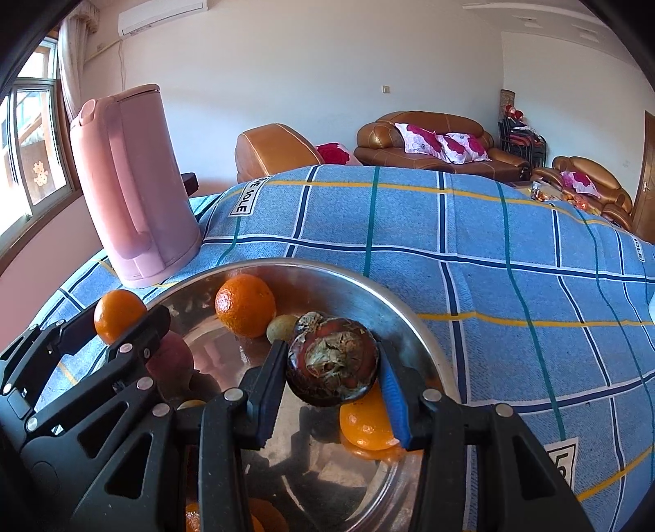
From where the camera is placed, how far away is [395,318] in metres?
0.145

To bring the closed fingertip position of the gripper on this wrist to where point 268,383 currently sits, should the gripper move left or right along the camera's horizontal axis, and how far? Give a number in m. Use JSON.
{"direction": "left", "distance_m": 0.023}

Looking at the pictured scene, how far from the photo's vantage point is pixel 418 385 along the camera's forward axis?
0.079m

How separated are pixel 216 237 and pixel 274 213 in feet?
0.263

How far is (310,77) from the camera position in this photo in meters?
1.732

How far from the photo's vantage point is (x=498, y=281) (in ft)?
0.674

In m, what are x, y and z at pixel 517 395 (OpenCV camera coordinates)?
(0.123, 0.075, 0.118)

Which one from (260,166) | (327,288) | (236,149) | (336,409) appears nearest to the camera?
(336,409)

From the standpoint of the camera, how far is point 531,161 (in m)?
2.306

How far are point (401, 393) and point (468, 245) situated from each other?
212 millimetres

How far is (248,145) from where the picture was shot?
1.111m

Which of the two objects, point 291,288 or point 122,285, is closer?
point 291,288

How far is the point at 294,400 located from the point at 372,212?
0.657 ft

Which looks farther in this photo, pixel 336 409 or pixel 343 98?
pixel 343 98

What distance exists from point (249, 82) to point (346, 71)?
3.109ft

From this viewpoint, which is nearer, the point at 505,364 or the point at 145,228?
the point at 505,364

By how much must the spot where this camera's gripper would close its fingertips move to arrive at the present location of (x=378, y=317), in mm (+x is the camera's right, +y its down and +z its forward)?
(29, -14, 27)

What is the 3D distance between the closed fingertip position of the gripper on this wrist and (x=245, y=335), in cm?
7.3

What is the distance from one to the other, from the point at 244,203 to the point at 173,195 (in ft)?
0.295

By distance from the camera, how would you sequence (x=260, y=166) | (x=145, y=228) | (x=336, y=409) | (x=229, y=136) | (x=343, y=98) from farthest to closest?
(x=343, y=98), (x=229, y=136), (x=260, y=166), (x=145, y=228), (x=336, y=409)

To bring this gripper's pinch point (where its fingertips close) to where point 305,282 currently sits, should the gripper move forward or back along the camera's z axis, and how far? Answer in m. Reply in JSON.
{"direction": "forward", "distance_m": 0.055}

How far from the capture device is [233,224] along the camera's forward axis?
11.07 inches

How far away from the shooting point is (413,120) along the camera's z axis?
2104mm

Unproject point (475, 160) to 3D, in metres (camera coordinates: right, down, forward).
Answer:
(1.513, -1.270, 2.083)

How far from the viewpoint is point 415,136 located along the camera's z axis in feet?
6.192

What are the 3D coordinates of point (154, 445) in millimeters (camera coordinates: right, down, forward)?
(-48, 45, 45)

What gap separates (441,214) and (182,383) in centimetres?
27.7
